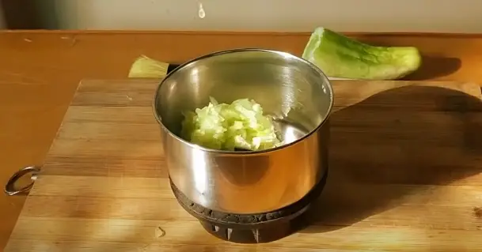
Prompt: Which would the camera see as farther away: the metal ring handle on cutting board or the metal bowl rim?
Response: The metal ring handle on cutting board.

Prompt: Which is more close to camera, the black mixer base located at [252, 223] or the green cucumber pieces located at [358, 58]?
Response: The black mixer base.

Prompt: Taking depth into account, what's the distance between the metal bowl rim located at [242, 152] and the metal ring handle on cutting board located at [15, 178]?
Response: Around 23 centimeters.

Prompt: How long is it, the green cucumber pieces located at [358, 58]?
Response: Around 9 centimeters.

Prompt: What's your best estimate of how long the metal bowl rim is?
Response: Around 12 centimeters.

